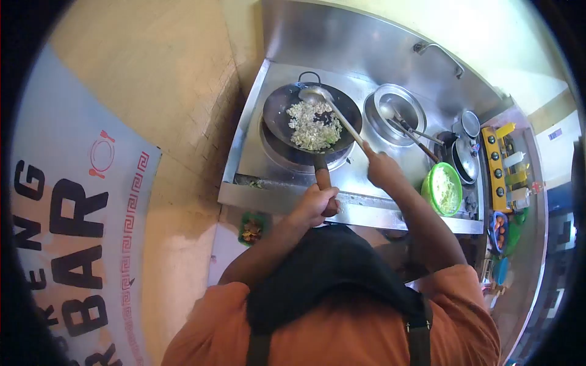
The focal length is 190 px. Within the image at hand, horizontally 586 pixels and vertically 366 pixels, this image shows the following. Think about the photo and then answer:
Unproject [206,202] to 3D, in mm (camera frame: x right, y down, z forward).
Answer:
(-548, 112, 1020)

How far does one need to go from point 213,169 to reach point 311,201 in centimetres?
86.2

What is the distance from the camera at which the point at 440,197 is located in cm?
65.0

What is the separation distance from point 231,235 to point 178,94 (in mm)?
1033

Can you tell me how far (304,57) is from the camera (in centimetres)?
83.3

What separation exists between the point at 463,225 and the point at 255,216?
1.219m

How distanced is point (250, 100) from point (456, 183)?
995 mm

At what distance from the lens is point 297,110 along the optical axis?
0.714m

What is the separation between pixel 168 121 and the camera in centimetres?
53.6

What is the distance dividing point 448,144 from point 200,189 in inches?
52.57

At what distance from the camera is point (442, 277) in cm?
21.7

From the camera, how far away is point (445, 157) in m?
0.731

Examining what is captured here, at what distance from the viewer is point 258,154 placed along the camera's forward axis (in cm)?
71.1

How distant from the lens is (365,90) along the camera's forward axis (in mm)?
826

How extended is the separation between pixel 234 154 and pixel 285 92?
30.9cm

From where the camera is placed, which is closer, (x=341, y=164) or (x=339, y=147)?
(x=339, y=147)

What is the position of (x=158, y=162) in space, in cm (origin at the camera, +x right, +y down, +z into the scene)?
(-50.7, -7.7, 53.7)

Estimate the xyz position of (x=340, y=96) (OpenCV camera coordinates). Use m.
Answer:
(0.163, -0.349, 0.682)

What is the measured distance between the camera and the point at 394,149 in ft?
2.590
